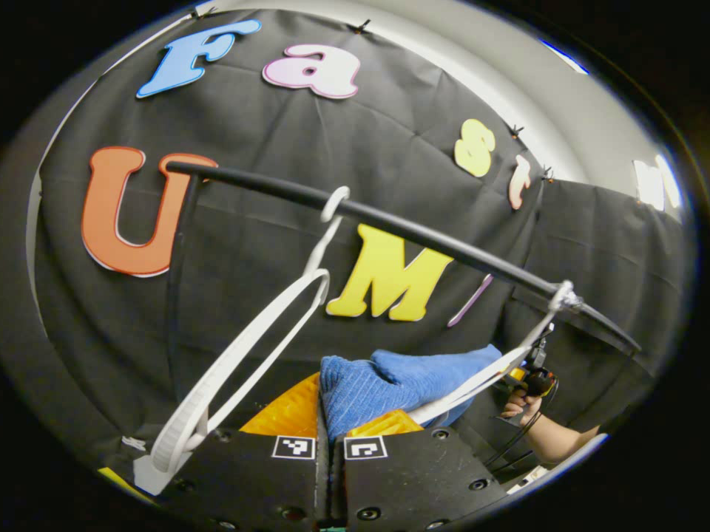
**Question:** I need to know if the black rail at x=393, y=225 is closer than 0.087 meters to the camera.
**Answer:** No

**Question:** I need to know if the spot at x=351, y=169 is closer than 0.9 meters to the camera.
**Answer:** Yes

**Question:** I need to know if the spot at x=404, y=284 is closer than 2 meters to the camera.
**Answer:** Yes

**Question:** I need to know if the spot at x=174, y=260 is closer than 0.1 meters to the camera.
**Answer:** No

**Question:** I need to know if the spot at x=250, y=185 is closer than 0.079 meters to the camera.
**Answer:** No

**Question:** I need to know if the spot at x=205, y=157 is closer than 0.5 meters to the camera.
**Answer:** Yes

